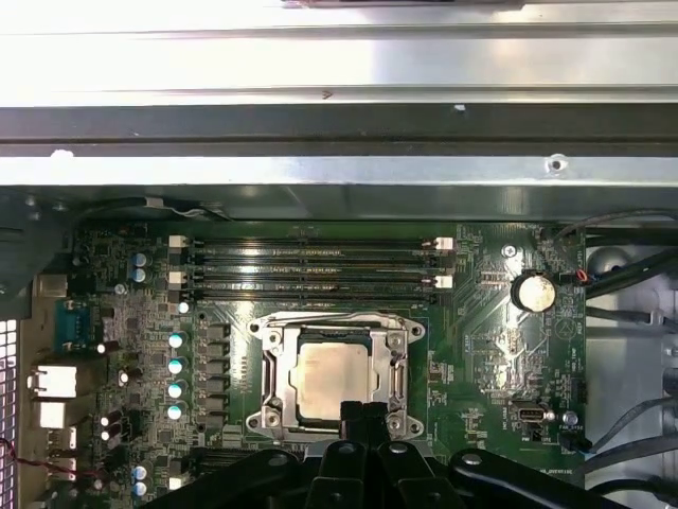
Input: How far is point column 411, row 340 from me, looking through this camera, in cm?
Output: I'd estimate 24.1 centimeters.
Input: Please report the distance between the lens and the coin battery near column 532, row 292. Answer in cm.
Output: 23.4 centimeters.
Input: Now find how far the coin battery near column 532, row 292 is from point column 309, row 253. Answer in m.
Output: The distance is about 0.127 meters.
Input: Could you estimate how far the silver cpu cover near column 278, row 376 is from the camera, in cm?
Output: It's roughly 24.0 centimeters from the lens.
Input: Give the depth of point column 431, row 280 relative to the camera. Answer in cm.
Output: Estimated at 23.0 centimeters.
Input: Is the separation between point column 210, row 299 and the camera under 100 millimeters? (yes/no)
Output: No
